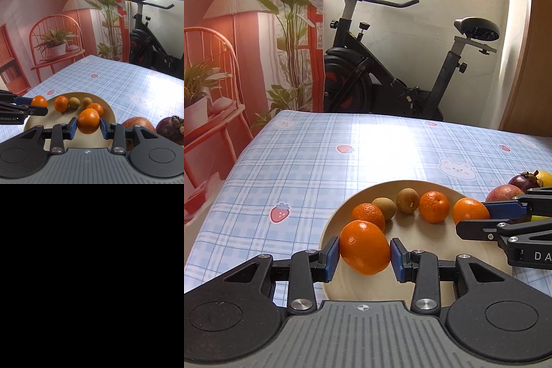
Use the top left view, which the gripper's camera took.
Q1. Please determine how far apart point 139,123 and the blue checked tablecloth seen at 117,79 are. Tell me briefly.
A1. Close to 8.7 in.

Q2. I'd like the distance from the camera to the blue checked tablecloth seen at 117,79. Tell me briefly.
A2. Roughly 13.2 in from the viewpoint.

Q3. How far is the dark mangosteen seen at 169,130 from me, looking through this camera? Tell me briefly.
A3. 4.7 in.

